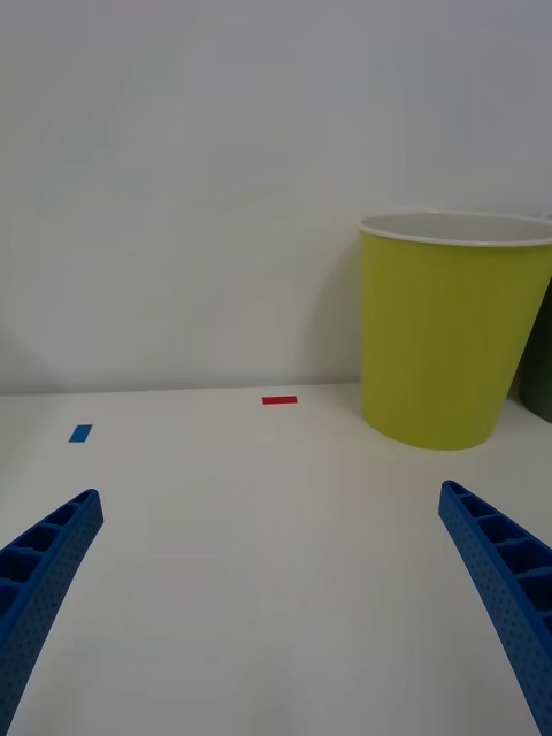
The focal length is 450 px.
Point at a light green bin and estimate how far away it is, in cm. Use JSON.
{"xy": [444, 327], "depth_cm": 42.2}
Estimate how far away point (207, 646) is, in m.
0.30
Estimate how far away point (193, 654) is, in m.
0.29
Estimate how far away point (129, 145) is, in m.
0.50
